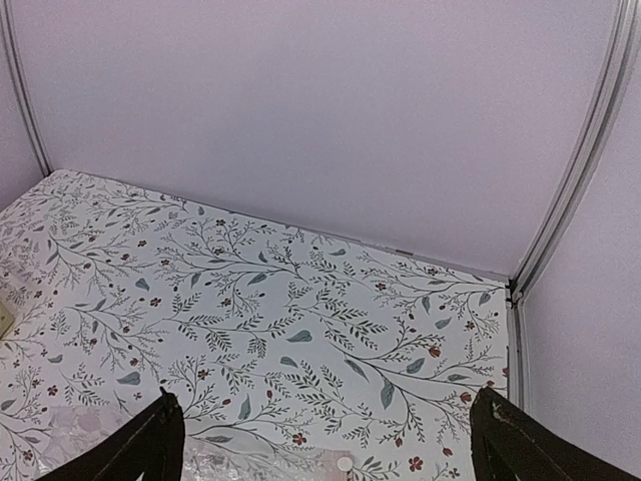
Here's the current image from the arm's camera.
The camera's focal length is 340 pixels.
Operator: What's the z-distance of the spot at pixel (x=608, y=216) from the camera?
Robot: 30.8 cm.
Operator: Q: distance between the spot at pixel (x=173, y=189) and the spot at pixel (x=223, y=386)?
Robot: I'd say 44.4 cm.
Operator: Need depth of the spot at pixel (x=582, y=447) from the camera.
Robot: Roughly 23.1 cm.
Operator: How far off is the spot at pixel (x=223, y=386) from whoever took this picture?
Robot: It's about 36.1 cm away.
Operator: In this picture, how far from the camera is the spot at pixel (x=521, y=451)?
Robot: Roughly 6.2 cm.
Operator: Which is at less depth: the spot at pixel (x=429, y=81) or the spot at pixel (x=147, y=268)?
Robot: Looks like the spot at pixel (x=429, y=81).
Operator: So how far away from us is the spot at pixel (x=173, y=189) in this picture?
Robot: Its depth is about 65.5 cm.
